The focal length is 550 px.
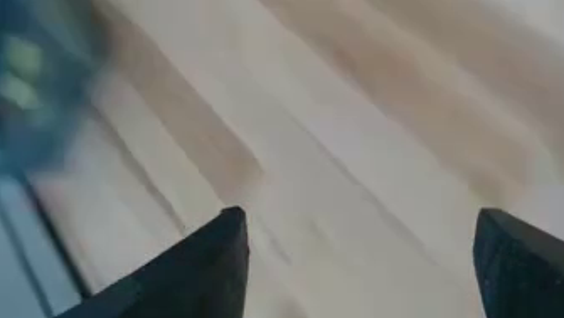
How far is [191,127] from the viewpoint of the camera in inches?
17.29

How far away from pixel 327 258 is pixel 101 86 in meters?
0.300

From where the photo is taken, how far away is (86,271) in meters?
0.543

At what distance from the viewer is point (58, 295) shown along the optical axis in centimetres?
57.5

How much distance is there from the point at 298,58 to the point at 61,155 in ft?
1.015

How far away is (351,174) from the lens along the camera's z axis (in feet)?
1.108

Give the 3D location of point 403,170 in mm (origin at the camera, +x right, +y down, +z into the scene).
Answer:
(70, 7, 313)

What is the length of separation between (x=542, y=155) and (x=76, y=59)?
1.312 ft

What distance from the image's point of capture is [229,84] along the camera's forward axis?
41.0 cm

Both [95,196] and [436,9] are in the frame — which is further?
[95,196]

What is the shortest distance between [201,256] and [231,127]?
1.077 ft

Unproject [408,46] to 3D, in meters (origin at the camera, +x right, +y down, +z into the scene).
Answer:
(0.073, -0.065, 0.311)

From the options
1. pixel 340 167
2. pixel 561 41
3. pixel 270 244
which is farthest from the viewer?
pixel 270 244

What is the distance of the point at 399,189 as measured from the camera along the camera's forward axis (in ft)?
1.033

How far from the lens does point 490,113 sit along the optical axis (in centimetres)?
27.9

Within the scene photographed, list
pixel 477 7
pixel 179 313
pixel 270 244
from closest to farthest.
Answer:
pixel 179 313
pixel 477 7
pixel 270 244

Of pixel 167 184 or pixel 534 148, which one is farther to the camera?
pixel 167 184

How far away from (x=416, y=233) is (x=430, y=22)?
0.392 ft

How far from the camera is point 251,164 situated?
395mm

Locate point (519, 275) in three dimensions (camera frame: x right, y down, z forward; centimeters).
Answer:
(3.8, 1.9, 8.5)

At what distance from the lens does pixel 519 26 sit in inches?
10.61

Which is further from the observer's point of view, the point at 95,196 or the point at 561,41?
the point at 95,196

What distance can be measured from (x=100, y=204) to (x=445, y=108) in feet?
1.165
